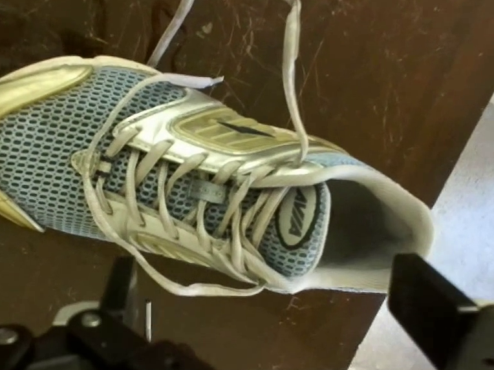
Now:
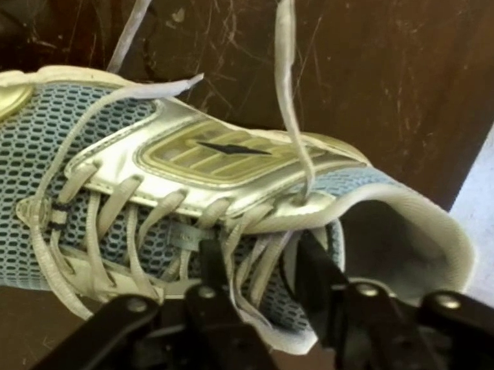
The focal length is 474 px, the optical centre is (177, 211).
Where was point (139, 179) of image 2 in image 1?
[171, 142]
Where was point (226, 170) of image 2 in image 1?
[239, 143]
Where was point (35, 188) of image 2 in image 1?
[88, 143]
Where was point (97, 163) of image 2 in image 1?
[138, 128]
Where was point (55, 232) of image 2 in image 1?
[101, 178]
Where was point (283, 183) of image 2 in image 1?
[283, 155]
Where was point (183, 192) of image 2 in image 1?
[205, 154]
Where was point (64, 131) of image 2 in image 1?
[114, 102]
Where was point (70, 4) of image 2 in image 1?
[123, 10]
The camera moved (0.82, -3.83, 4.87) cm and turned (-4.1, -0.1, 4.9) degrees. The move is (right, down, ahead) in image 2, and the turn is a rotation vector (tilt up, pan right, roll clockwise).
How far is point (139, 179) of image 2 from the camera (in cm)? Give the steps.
Match in image 1: (171, 142)
Lens distortion: small
Without the rotation = (171, 142) rotated by (4.1, 0.1, -4.9) degrees = (164, 108)
Parallax in y = 108 - 179 = -71 px
Pixels from centre = 108 - 211 = -103 px
Depth = (focal length * move down - pixels from centre * move ahead) / parallax = (474 * (-3.83) - (-103) * 4.87) / (-71) = (-1815.42 - (-501.61)) / (-71) = -1313.81 / (-71) = 18.5 cm
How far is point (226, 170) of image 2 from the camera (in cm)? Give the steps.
Match in image 1: (239, 143)
Lens distortion: small
Without the rotation = (239, 143) rotated by (4.1, 0.1, -4.9) degrees = (233, 103)
Parallax in y = 103 - 170 = -67 px
Pixels from centre = 103 - 211 = -108 px
Depth = (focal length * move down - pixels from centre * move ahead) / parallax = (474 * (-3.83) - (-108) * 4.87) / (-67) = (-1815.42 - (-525.96)) / (-67) = -1289.46 / (-67) = 19.2 cm
